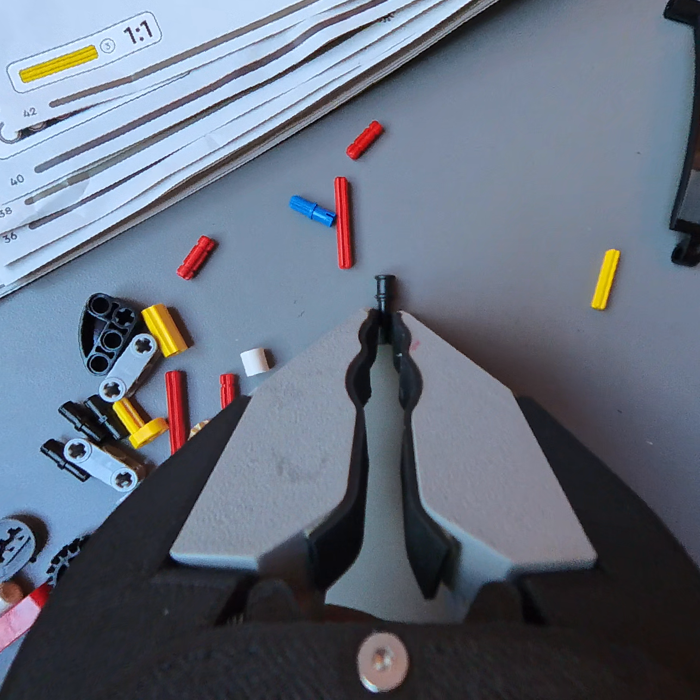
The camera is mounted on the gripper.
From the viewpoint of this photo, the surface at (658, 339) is 162 mm away.
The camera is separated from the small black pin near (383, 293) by 151 mm.
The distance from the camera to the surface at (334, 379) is 101 mm.
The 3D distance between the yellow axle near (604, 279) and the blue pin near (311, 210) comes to 110 mm.
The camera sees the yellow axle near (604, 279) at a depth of 157 mm.
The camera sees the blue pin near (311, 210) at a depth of 149 mm.
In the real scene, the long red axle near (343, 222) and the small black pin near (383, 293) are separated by 28 mm, point to point.
